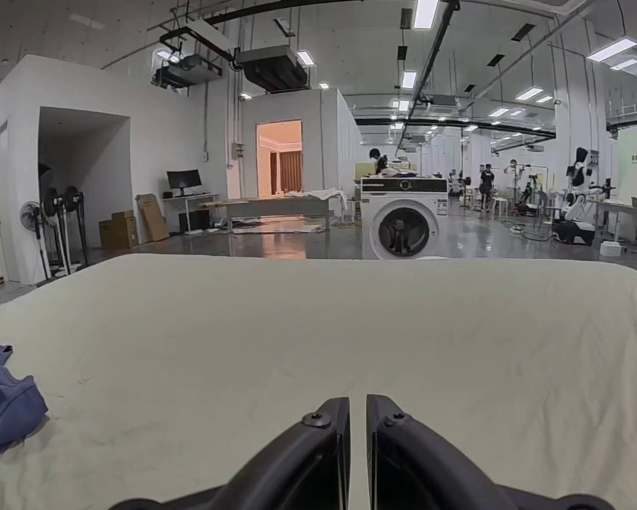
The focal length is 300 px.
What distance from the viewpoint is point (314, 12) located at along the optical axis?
5917 millimetres

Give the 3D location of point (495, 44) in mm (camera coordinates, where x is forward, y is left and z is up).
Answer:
(6303, -4789, 6213)

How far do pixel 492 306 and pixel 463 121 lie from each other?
7926 mm

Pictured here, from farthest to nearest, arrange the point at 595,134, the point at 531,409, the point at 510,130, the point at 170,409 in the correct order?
the point at 510,130, the point at 595,134, the point at 170,409, the point at 531,409

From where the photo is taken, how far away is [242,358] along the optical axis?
404 millimetres

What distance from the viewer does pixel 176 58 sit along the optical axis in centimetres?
503.4

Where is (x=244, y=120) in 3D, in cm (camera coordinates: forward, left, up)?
(682.6, 186.8, 325.7)

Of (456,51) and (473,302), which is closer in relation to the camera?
(473,302)

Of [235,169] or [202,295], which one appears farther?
[235,169]

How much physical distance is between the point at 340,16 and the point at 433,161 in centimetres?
453.6

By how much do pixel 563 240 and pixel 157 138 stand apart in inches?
296.08

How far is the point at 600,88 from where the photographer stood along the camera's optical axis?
13.541 ft

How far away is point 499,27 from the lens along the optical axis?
5452 mm

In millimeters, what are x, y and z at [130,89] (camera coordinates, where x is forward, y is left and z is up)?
(4403, 3564, 3020)

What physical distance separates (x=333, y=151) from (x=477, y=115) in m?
4.25

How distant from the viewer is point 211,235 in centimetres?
571.8

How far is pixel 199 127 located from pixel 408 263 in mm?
6958

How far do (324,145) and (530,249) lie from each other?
494.6 cm

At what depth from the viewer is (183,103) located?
5.93m

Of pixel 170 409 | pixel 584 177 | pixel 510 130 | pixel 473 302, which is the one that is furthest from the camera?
pixel 510 130

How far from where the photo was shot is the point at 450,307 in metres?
0.52

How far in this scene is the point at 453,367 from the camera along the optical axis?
1.123ft

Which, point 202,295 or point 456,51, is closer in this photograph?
point 202,295
